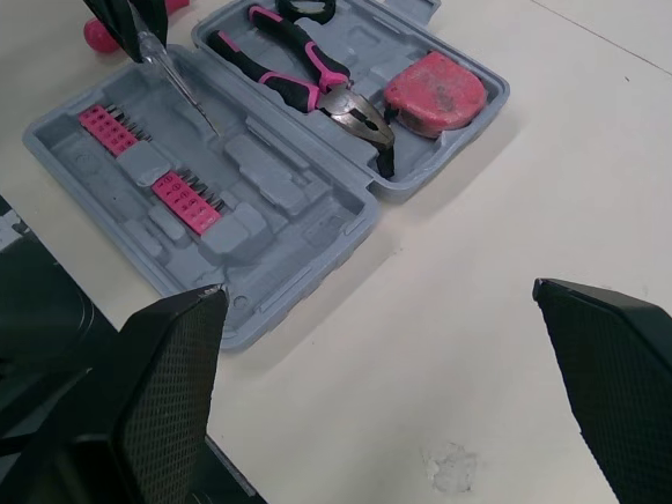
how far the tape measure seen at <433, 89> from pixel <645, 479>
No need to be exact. 28 centimetres
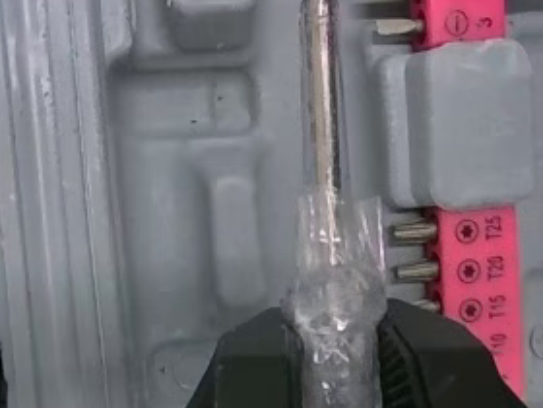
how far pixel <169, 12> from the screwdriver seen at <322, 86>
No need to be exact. 5 centimetres
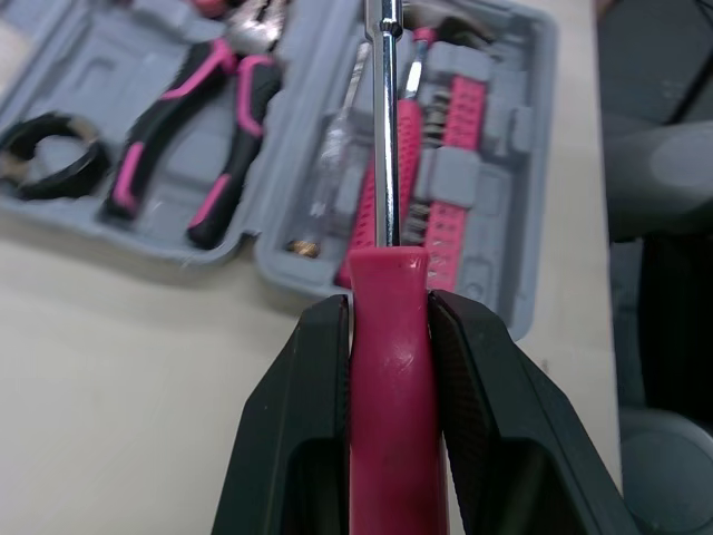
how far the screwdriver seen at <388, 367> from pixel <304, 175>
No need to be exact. 14 centimetres
